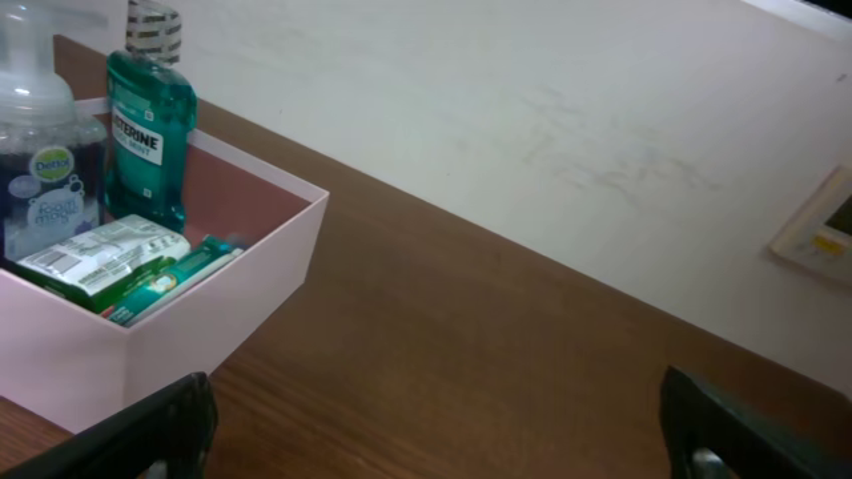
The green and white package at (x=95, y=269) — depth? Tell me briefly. Looks like 27.3 centimeters.
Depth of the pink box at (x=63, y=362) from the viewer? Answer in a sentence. The pink box at (x=63, y=362) sits about 19.2 centimeters away.
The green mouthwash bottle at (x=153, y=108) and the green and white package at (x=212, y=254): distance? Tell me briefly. About 11.3 centimeters apart.
